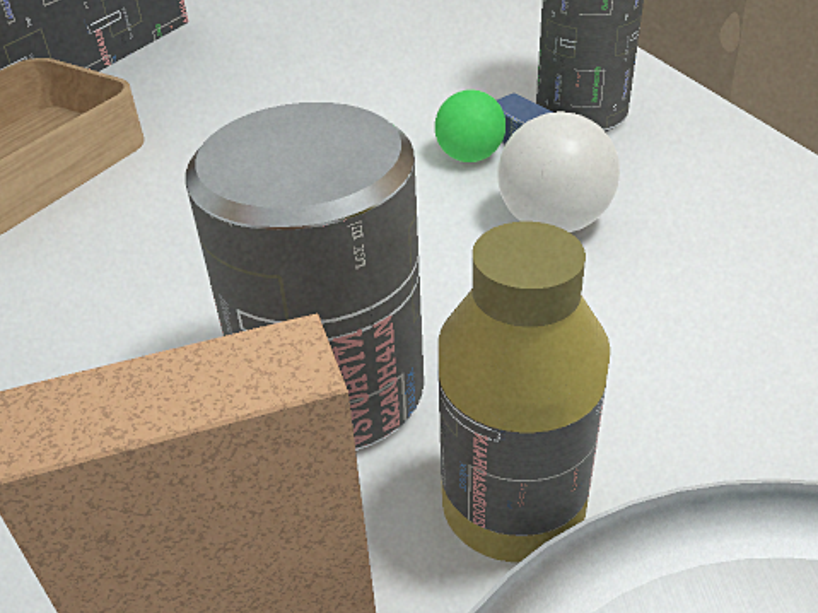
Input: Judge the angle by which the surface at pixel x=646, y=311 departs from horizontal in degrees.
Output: 0°
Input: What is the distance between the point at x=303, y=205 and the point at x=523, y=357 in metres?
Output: 0.077 metres
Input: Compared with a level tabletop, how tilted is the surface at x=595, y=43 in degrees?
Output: 90°
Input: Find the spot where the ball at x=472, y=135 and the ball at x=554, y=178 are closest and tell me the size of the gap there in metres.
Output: 0.029 metres
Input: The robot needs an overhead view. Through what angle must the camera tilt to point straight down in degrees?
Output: 50°
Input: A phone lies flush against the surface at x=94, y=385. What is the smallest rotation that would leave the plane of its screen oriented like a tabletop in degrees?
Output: 0°
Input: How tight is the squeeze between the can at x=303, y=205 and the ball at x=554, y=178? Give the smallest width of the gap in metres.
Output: 0.086 metres
